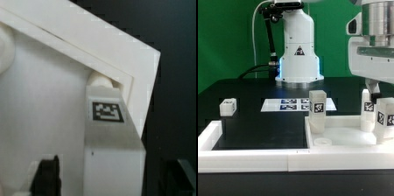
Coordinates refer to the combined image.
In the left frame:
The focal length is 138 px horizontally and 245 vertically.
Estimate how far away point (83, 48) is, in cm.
13.1
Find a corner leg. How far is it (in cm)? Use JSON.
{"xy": [114, 144], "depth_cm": 6.8}
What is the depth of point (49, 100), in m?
0.164
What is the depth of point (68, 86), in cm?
16.2
